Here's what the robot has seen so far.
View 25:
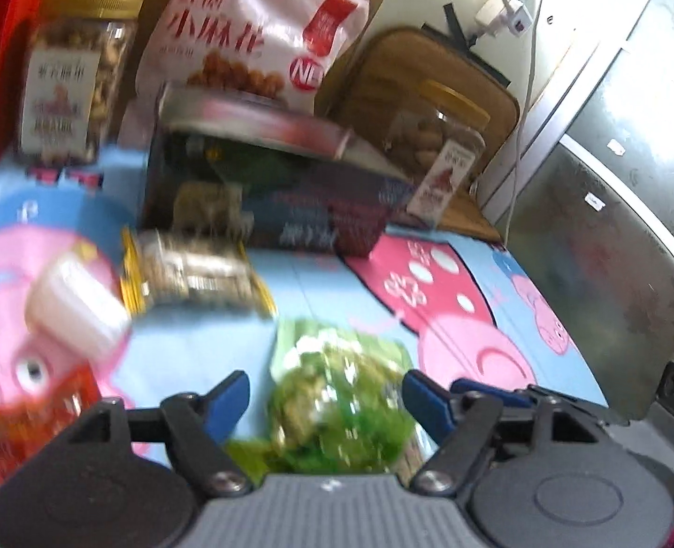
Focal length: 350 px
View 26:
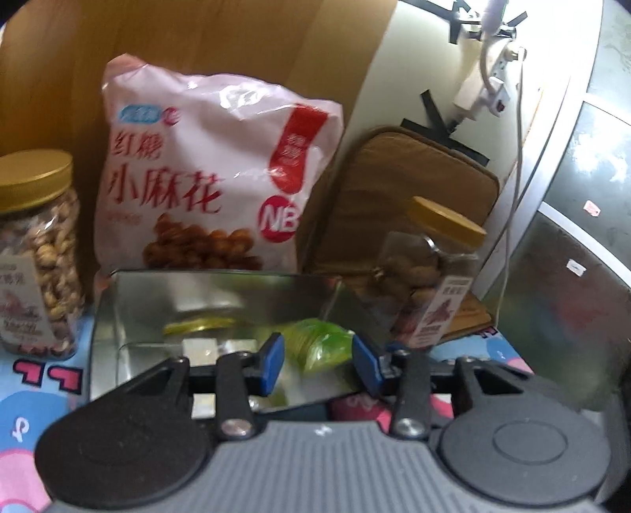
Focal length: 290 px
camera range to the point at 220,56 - 201 millimeters
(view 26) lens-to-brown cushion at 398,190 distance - 370 millimeters
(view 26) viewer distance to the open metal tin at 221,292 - 229 millimeters
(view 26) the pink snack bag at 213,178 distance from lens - 210 millimeters
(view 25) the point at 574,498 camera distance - 44 millimeters
